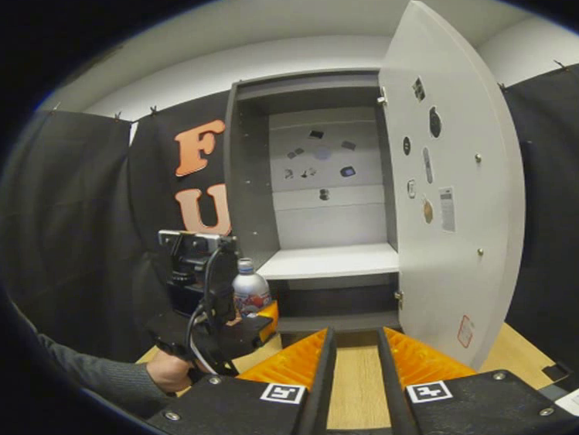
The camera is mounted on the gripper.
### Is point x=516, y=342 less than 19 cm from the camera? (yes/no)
No

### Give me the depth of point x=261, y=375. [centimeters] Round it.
8

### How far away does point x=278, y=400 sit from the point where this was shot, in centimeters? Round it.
6

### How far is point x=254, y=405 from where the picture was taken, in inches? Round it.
2

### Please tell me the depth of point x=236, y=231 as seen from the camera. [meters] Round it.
0.56

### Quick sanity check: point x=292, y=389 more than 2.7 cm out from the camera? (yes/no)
Yes

